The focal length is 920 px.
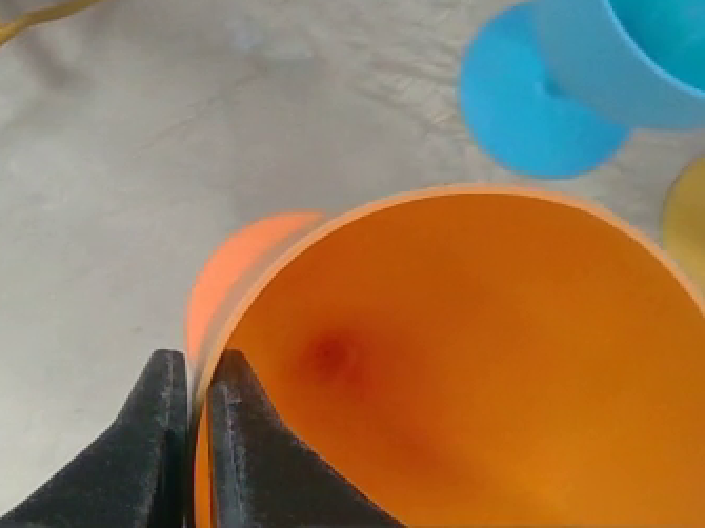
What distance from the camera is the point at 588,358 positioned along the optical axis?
156 millimetres

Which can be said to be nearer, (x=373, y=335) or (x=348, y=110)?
(x=373, y=335)

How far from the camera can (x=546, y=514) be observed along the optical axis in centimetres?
16.1

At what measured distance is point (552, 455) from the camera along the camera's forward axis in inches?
6.42

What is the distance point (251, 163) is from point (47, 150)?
8.7 centimetres

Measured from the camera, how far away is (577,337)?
0.156 metres

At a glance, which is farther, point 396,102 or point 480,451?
point 396,102

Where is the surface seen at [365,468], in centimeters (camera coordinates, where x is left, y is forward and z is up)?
(-0.2, 17.7, -3.9)

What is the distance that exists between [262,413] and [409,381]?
7.4 cm

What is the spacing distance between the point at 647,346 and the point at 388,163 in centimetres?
25.1

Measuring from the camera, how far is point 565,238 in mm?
141

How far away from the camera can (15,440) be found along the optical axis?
368mm

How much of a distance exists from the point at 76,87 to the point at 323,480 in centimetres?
32.2

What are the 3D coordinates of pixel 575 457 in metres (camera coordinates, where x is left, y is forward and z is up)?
(-0.036, 0.160, -0.032)

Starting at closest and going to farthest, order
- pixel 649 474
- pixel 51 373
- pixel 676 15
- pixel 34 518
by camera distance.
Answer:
pixel 34 518, pixel 649 474, pixel 676 15, pixel 51 373

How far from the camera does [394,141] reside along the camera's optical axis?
0.389 meters

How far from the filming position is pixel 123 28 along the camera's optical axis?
379 mm
